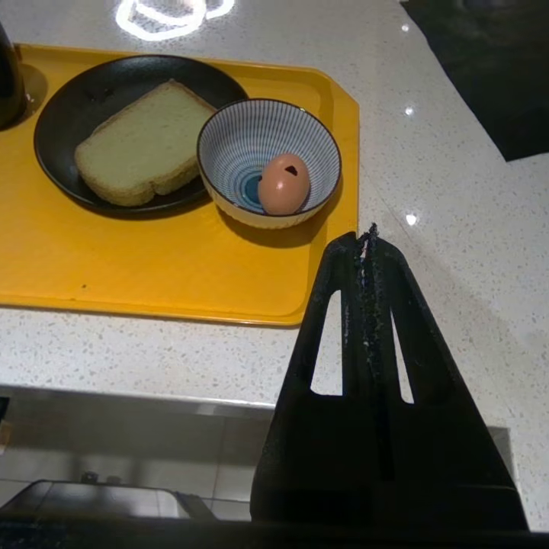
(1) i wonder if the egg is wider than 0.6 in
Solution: Yes.
